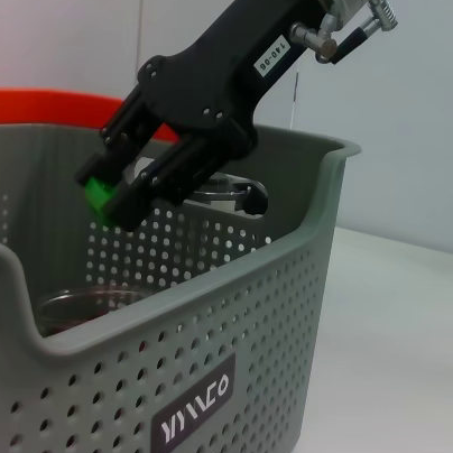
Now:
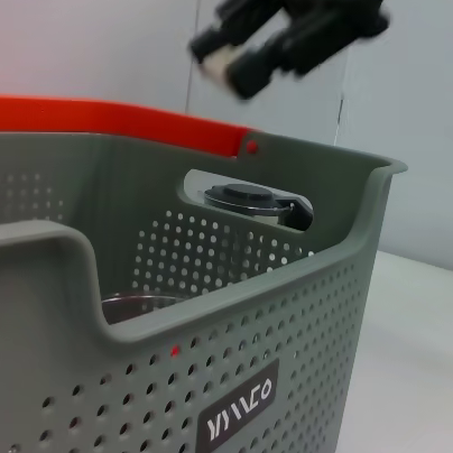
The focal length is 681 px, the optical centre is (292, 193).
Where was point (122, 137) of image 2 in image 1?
[67, 126]
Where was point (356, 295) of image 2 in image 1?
[313, 281]
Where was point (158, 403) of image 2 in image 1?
[106, 411]
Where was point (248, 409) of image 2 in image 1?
[205, 407]
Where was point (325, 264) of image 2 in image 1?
[279, 254]
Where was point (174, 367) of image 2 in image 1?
[121, 373]
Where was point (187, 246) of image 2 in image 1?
[141, 236]
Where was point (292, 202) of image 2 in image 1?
[248, 185]
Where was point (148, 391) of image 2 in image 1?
[95, 401]
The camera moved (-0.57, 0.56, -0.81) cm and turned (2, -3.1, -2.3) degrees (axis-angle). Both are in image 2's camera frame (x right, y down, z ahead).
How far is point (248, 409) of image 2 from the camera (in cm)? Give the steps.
In image 1: (205, 407)
Lens distortion: small
Without the rotation = (205, 407) rotated by (-2, 3.1, 2.3) degrees = (232, 429)
Disparity in y = 429 - 409 = 20 px
Pixels from centre = 429 - 193 = 236 px
Depth = (focal length · move down - pixels from centre · move ahead) / disparity = (681 · 0.56 - 236 · (-0.81)) / 20 = (381.36 - (-191.16)) / 20 = 572.52 / 20 = 28.6 cm
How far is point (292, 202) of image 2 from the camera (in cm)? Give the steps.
In image 1: (248, 185)
Lens distortion: small
Without the rotation = (248, 185) rotated by (-2, 3.1, 2.3) degrees = (285, 208)
Disparity in x = 285 - 292 = -7 px, too small to triangulate
Estimated depth ≈ 62.6 cm
